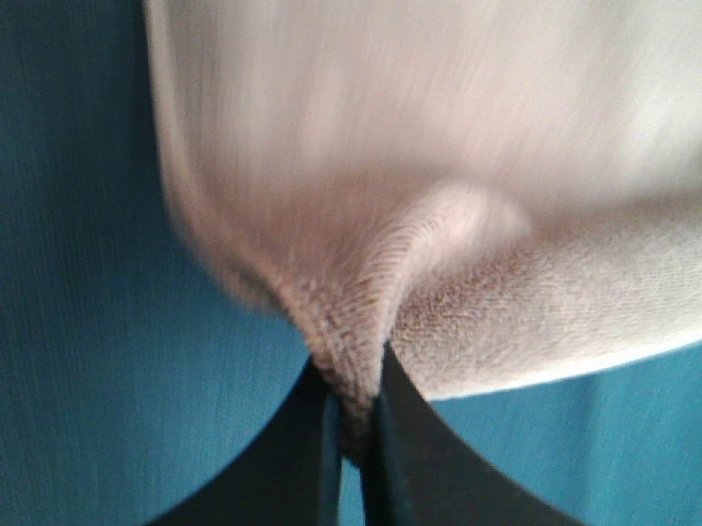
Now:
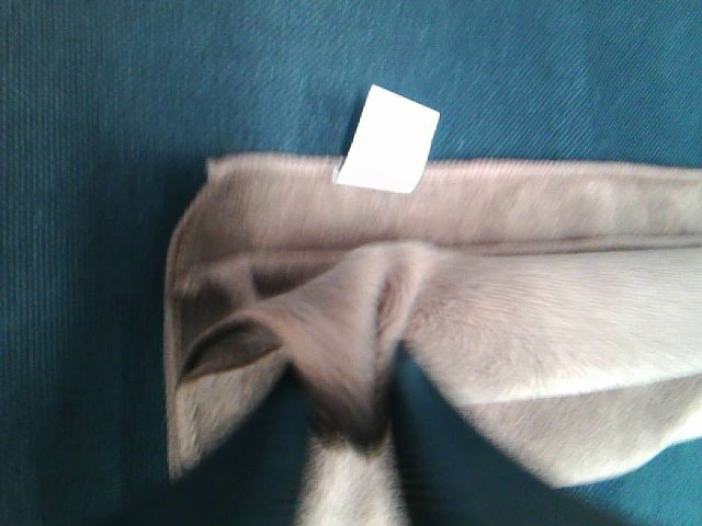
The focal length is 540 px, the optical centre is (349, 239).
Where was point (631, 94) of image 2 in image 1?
out of view
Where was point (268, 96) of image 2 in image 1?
out of view
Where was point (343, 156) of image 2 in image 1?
out of view
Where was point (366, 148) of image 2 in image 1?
out of view
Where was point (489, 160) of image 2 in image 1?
out of view
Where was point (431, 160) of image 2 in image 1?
out of view
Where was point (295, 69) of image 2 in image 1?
out of view
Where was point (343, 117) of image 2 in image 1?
out of view
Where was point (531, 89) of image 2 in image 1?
out of view
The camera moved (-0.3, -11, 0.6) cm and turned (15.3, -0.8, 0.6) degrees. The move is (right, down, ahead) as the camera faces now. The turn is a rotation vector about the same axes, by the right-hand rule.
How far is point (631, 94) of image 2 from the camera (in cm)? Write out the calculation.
Same point in image 1: out of view, so can't triangulate
Depth ≈ 26.0 cm
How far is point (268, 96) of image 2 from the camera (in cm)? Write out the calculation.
Same point in image 1: out of view, so can't triangulate
Depth ≈ 18.2 cm
